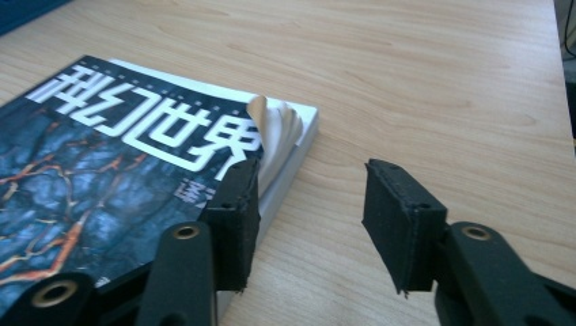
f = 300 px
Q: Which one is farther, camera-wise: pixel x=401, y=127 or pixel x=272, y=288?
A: pixel x=401, y=127
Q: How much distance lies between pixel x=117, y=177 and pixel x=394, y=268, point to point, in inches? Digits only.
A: 5.7
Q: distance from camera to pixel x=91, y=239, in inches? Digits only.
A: 5.3
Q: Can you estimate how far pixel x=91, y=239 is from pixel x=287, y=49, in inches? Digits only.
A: 8.6
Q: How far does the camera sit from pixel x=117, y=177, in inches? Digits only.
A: 6.2
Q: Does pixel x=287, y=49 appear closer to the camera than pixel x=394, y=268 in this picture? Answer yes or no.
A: no
